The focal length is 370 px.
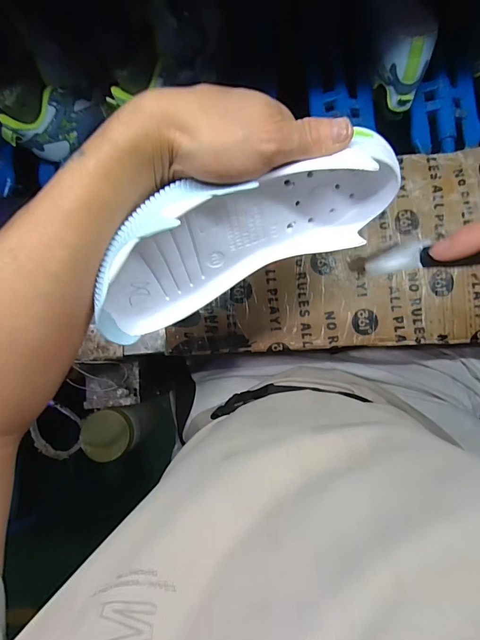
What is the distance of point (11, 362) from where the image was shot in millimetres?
222

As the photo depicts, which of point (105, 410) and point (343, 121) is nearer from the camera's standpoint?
point (343, 121)

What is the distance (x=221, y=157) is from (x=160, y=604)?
23.6 cm

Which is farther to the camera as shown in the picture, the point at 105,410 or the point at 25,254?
the point at 105,410

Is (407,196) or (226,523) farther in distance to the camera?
(407,196)

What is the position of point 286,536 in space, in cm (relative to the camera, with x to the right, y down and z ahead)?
(2.5, 11.6, 19.9)

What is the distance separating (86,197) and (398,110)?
1.568 ft

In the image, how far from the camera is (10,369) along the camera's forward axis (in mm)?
223

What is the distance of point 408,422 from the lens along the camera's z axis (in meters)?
0.309

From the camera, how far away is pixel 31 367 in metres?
0.232

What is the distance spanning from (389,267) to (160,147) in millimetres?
168

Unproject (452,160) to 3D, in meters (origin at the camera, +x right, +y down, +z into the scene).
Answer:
(0.276, -0.208, 0.486)

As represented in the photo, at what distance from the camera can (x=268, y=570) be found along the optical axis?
18.2 centimetres

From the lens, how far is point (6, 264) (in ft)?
0.678

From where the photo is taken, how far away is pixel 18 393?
0.766ft

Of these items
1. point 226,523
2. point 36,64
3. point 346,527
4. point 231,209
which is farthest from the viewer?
point 36,64

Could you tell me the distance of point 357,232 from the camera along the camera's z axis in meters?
0.296

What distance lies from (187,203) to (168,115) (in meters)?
0.048

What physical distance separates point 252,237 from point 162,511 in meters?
0.199

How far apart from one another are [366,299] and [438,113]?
0.959 feet

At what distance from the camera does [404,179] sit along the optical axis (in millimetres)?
491

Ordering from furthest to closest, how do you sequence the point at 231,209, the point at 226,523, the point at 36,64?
the point at 36,64
the point at 231,209
the point at 226,523

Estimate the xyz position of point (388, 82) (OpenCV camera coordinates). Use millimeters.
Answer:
(194, -311, 489)
